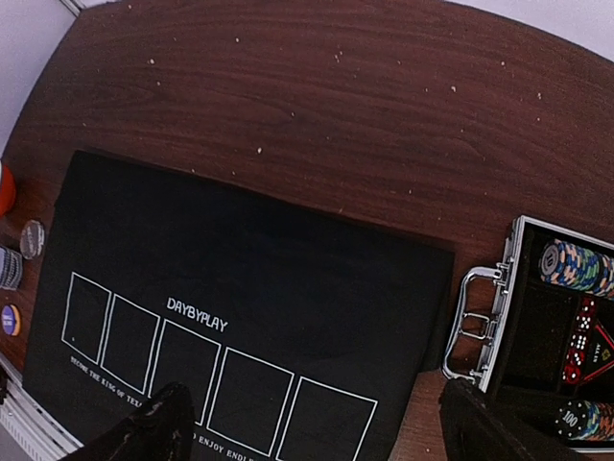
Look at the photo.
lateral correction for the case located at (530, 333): right
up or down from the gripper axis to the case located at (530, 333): down
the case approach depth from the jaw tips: 12.6 centimetres
